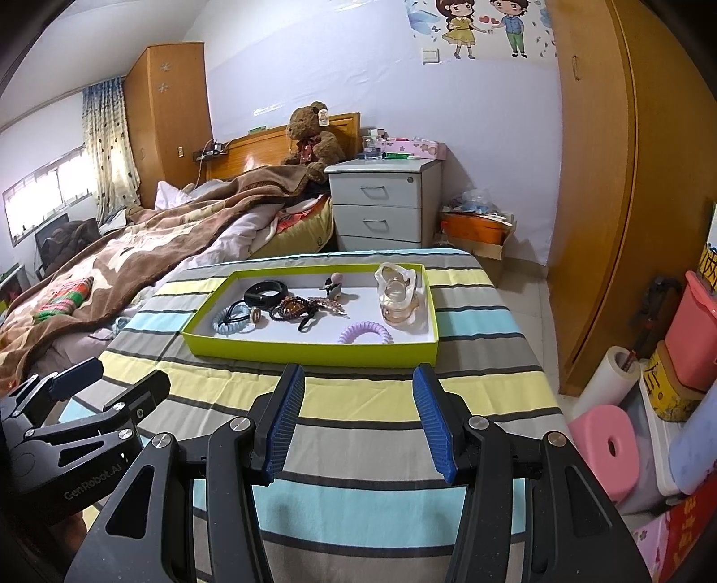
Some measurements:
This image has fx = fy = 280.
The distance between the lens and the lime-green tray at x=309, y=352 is 248 mm.
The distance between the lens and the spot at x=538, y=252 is 1214 mm.
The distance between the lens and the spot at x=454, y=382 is 228 mm.
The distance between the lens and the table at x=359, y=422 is 206 mm.
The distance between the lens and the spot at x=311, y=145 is 1148 mm.
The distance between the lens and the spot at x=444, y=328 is 289 mm.
